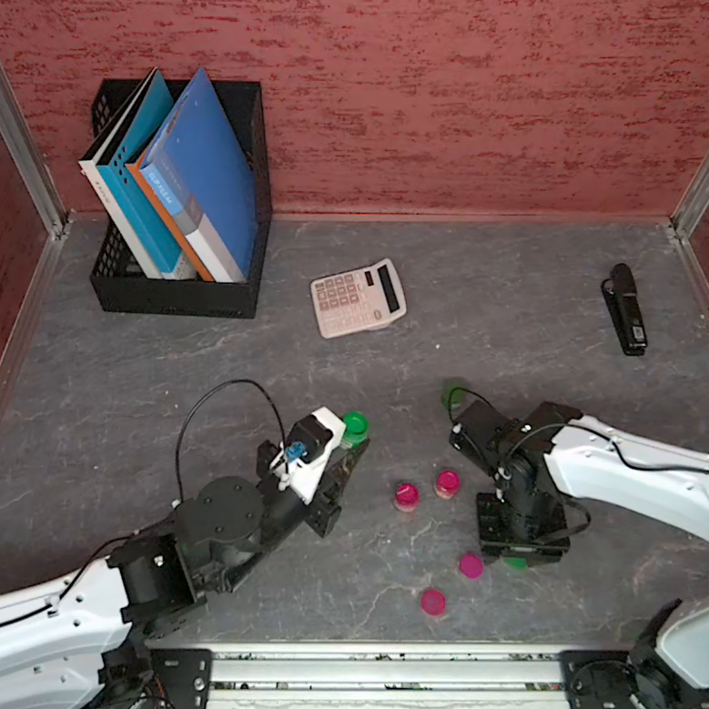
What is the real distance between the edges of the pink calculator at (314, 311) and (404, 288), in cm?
15.2
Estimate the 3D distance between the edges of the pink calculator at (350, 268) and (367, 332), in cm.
12.3
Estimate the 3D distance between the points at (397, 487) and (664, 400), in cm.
43.9
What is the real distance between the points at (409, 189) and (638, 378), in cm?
50.3
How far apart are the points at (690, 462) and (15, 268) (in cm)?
104.1
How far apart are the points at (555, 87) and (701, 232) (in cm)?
43.5
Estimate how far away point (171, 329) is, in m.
1.07
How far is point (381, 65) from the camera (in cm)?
101.4
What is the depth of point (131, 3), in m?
0.95
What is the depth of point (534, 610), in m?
0.81
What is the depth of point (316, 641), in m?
0.79
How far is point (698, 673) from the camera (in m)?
0.62
